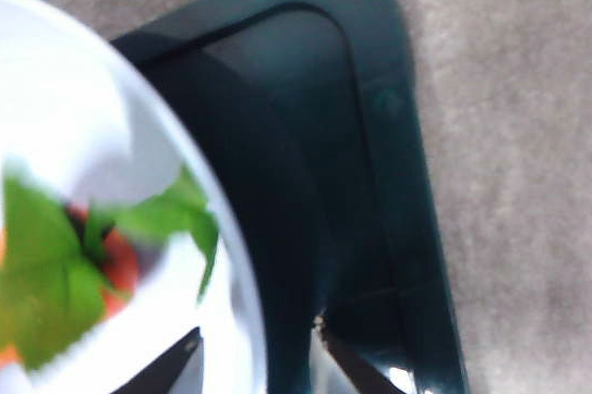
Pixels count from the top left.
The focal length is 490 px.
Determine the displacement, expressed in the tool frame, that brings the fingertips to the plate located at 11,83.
left 8.0 centimetres, up 6.3 centimetres, forward 6.2 centimetres
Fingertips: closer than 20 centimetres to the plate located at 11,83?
yes
